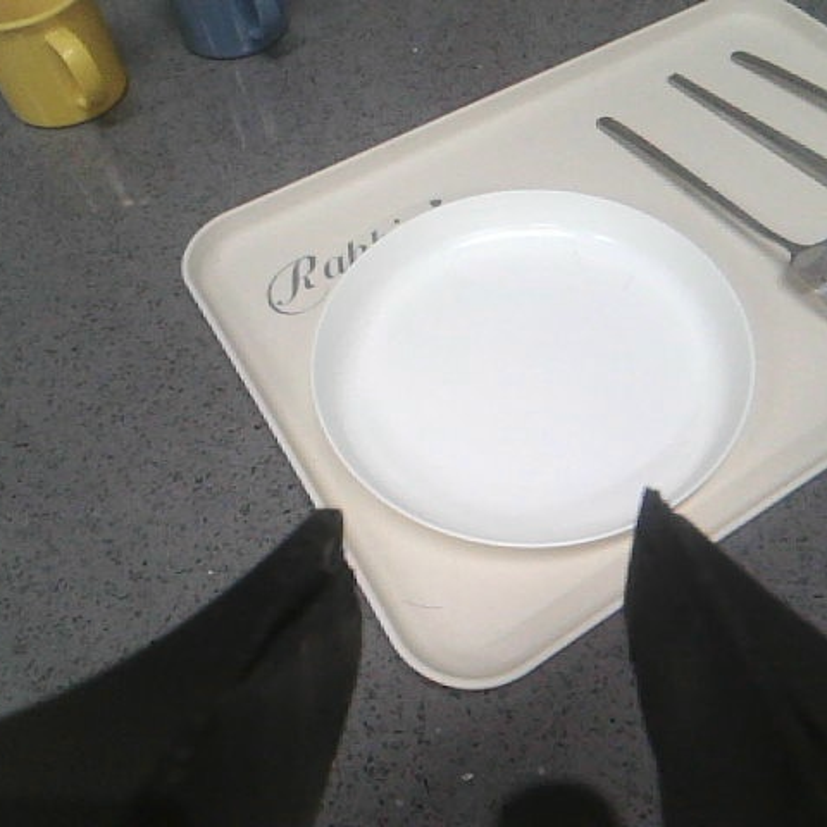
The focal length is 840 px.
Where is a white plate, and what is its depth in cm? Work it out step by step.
Position in the image: (534, 357)
Edges: (312, 368), (753, 368)
Span in pixels = 753 - 312 = 441 px
Real span ≈ 18.2 cm
Distance from the camera = focal length × real span / span in pixels = 840 × 18.2 / 441 = 34.7 cm
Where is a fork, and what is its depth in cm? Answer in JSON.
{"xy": [820, 267], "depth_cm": 38.1}
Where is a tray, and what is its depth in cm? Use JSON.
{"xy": [472, 612], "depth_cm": 30.7}
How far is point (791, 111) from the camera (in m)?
0.459
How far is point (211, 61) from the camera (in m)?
0.517
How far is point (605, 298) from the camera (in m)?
0.387
